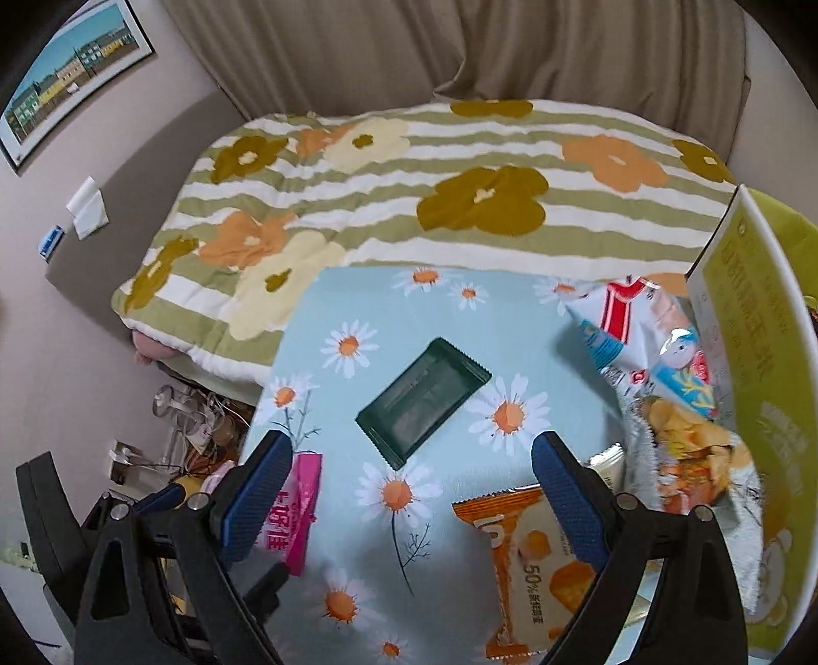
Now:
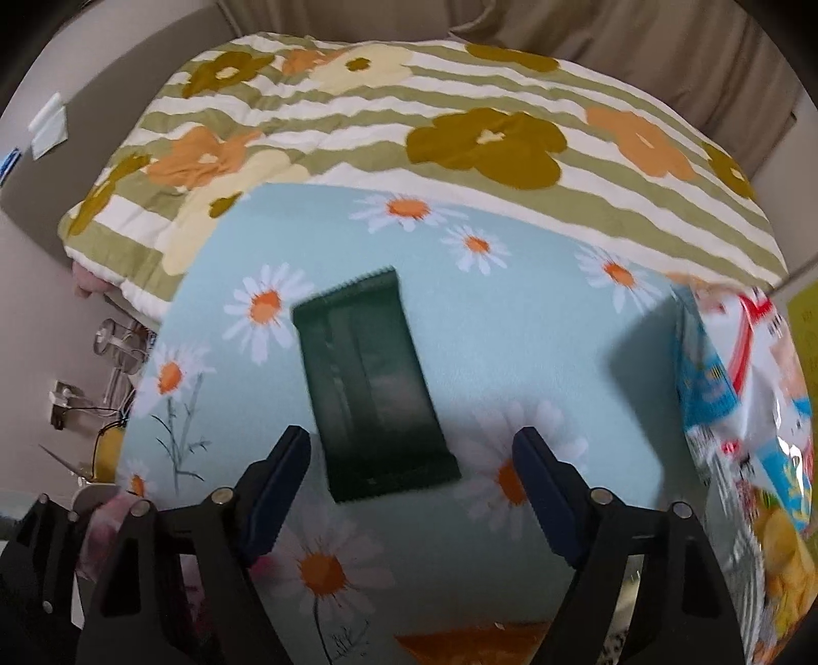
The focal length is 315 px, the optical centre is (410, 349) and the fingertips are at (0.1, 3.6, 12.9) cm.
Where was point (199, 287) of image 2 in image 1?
[299, 339]
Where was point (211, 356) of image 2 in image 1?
[316, 378]
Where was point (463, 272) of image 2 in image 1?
[462, 310]
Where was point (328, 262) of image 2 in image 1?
[384, 316]
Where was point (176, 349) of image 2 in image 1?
[287, 378]
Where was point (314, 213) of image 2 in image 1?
[369, 287]
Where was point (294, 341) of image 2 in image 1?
[370, 362]
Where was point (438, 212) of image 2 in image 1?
[444, 276]
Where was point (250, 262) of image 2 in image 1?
[332, 321]
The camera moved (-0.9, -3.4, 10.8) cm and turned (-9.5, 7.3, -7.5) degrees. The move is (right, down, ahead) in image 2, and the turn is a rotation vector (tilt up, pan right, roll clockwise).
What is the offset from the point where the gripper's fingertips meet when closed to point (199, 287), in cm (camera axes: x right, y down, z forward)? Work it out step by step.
In image 1: (299, 339)
Lens distortion: too large to triangulate
Depth ~ 15.7 cm
Right of the camera ~ -12.9 cm
Down from the camera ~ -3.7 cm
From the fingertips = (right, down, depth) - fingertips = (-12.9, -3.7, 15.7) - (0.1, 3.6, 12.9) = (-13.0, -7.3, 2.8) cm
Between the fingers? no
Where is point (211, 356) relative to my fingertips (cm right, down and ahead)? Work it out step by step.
In image 1: (316, 378)
Lens distortion: too large to triangulate
Depth ~ 14.2 cm
Right of the camera ~ -10.5 cm
Down from the camera ~ 0.4 cm
From the fingertips = (right, down, depth) - fingertips = (-10.5, 0.4, 14.2) - (0.1, 3.6, 12.9) = (-10.6, -3.2, 1.3) cm
Between the fingers? no
